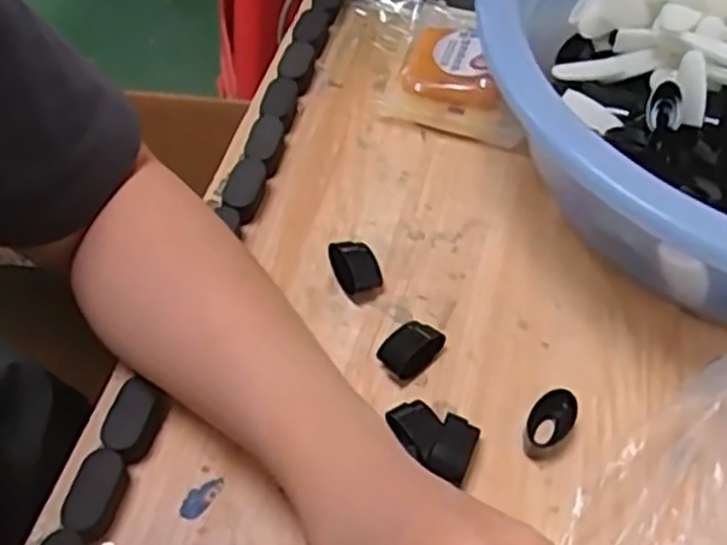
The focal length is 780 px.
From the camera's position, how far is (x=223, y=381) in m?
0.301

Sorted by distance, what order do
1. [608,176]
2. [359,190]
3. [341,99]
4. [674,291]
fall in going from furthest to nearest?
[341,99] > [359,190] > [674,291] > [608,176]

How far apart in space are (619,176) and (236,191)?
21.5 centimetres

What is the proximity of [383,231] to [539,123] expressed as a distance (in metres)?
0.127

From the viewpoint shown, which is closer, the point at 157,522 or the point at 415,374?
the point at 157,522

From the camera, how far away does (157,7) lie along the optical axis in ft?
6.234

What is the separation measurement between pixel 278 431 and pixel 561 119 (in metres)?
0.190

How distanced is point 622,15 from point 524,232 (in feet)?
0.553

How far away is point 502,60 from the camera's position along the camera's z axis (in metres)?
0.386

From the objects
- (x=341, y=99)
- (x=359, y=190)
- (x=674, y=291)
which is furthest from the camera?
(x=341, y=99)

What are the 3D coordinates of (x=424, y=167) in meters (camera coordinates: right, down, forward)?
(0.038, -0.065, 0.487)

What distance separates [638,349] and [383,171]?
18.4cm

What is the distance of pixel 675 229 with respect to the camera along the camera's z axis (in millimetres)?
328

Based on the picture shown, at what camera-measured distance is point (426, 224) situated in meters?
0.461

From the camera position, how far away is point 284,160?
491 mm

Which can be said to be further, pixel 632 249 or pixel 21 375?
pixel 21 375

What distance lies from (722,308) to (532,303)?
0.314 ft

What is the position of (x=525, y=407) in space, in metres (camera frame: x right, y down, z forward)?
(0.080, 0.067, 0.387)

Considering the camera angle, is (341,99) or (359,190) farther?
(341,99)

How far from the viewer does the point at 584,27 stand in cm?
51.4

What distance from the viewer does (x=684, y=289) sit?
0.406 metres

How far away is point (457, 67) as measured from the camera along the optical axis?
1.617ft

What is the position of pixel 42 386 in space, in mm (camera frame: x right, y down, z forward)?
(-212, 76, 515)
